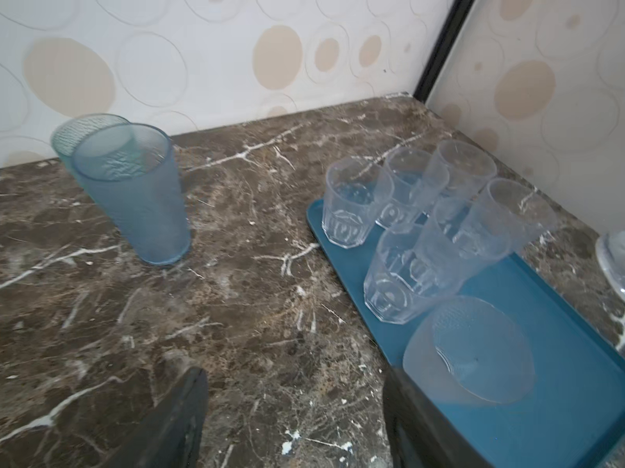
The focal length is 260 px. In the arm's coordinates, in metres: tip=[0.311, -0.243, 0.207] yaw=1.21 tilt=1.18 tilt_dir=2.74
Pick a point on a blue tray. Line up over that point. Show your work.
Blue tray: at (563, 428)
Where the gripper would land: (270, 436)
Error right in the image ≈ 0.299 m
Error up in the image ≈ 0.008 m
Image right, in the arm's axes = (cos(yaw), sin(yaw)) = (cos(1.21), sin(1.21)) = (0.353, 0.936)
Image up, in the arm's axes = (-sin(yaw), cos(yaw)) = (-0.936, 0.353)
Move = error right × image right + error up × image up = 0.299 × (0.353, 0.936) + 0.008 × (-0.936, 0.353) = (0.098, 0.283) m
New position = tip + move = (0.311, -0.243) + (0.098, 0.283) = (0.409, 0.040) m
Distance to move = √(0.098² + 0.283²) = 0.299 m
Lined up before moving (within 0.02 m)? 0.299 ≥ 0.02, so no
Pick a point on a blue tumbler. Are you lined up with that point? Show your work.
Blue tumbler: at (122, 160)
Where the gripper would land: (270, 436)
Error right in the image ≈ -0.179 m
Error up in the image ≈ 0.219 m
Image right, in the arm's axes = (cos(yaw), sin(yaw)) = (cos(1.21), sin(1.21)) = (0.353, 0.936)
Image up, in the arm's axes = (-sin(yaw), cos(yaw)) = (-0.936, 0.353)
Move = error right × image right + error up × image up = -0.179 × (0.353, 0.936) + 0.219 × (-0.936, 0.353) = (-0.268, -0.090) m
New position = tip + move = (0.311, -0.243) + (-0.268, -0.090) = (0.043, -0.333) m
Distance to move = √((-0.268)² + (-0.090)²) = 0.283 m
Lined up (within 0.02 m)? 0.283 ≥ 0.02, so no
